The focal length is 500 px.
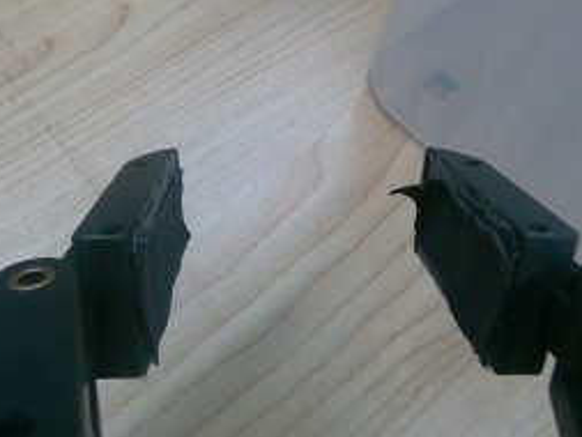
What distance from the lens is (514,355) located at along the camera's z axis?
8.5 centimetres

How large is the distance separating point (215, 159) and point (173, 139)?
0.017m

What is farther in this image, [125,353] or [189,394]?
[189,394]

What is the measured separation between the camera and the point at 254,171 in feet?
0.551

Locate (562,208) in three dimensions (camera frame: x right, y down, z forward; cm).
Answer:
(8.3, -0.3, 15.6)

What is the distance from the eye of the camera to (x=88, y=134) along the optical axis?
0.546 feet

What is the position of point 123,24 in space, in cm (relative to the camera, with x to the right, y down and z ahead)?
(-6.6, -7.6, 18.9)

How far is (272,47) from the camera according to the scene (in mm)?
193

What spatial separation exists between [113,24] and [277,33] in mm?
64

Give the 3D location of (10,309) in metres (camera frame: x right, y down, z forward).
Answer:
(-0.038, 0.012, 0.065)

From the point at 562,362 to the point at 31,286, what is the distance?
0.080 metres

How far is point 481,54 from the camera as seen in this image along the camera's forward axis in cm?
14.1

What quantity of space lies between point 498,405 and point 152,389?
0.096 metres

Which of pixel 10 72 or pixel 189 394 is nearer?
pixel 189 394

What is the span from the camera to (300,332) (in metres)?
0.147

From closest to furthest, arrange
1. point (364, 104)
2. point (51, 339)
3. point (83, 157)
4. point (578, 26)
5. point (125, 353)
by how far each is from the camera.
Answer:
1. point (51, 339)
2. point (125, 353)
3. point (578, 26)
4. point (83, 157)
5. point (364, 104)

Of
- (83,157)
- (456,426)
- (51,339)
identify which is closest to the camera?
(51,339)

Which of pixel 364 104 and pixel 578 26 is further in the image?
pixel 364 104

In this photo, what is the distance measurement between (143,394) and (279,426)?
37 millimetres

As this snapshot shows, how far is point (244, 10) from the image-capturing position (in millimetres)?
200

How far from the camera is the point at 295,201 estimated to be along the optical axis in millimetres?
165

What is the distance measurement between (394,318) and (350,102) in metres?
0.081

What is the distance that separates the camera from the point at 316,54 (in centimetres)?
19.4
